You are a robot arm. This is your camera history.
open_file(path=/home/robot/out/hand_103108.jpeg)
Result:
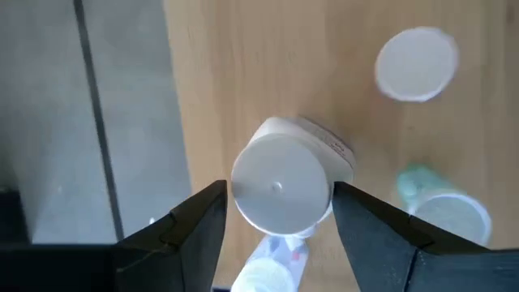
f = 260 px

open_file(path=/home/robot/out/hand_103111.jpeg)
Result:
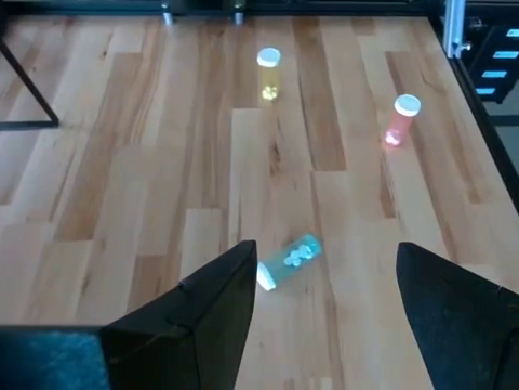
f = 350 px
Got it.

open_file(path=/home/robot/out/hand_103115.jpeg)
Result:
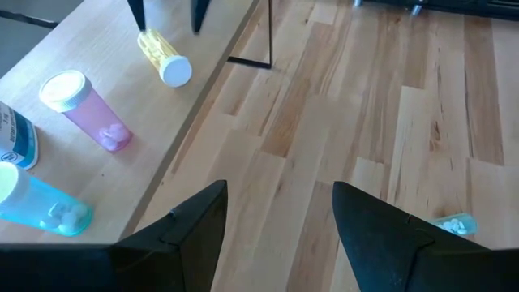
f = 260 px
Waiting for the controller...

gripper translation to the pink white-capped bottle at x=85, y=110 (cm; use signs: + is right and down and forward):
-12.0, -2.2, +6.4
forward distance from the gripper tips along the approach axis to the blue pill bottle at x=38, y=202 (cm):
2.2
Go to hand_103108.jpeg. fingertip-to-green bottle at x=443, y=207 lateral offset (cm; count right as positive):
+6.0
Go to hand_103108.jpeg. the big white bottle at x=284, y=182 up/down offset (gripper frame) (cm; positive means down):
-0.9
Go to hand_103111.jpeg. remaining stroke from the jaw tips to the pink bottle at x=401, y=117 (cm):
29.4
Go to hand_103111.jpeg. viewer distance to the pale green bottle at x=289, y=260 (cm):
32.9
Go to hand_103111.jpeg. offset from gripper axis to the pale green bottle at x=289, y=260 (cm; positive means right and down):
-2.2, +11.2
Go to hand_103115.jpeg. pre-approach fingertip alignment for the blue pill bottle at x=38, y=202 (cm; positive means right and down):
-12.8, +1.8
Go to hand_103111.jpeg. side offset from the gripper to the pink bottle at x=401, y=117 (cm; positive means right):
+9.8
